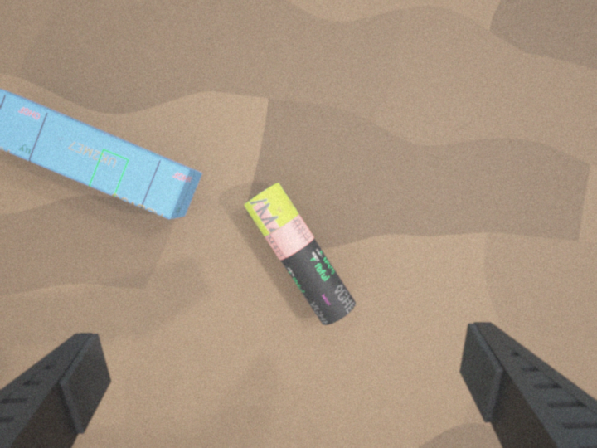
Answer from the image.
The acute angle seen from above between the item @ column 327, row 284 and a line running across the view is 57 degrees.
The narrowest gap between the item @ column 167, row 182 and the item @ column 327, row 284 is 2.4 cm.
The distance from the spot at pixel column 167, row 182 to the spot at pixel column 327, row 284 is 7.9 cm.
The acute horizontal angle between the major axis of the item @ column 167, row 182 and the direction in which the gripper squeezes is 25 degrees.
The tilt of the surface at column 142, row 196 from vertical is 90 degrees.
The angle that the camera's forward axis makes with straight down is 4 degrees.
